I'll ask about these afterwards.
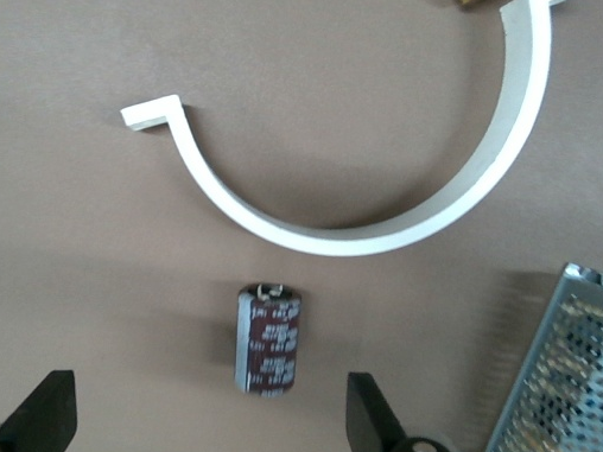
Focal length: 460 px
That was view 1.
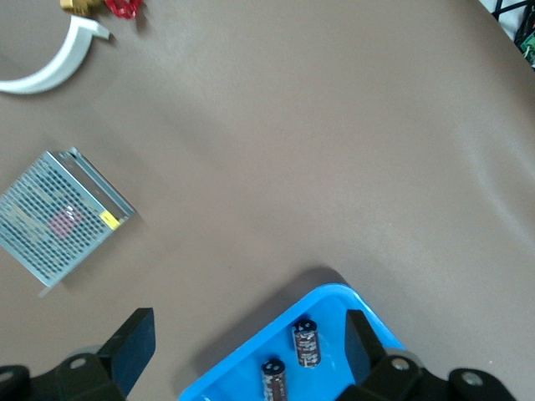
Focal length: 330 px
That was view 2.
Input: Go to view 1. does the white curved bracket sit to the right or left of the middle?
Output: right
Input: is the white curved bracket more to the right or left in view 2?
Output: left
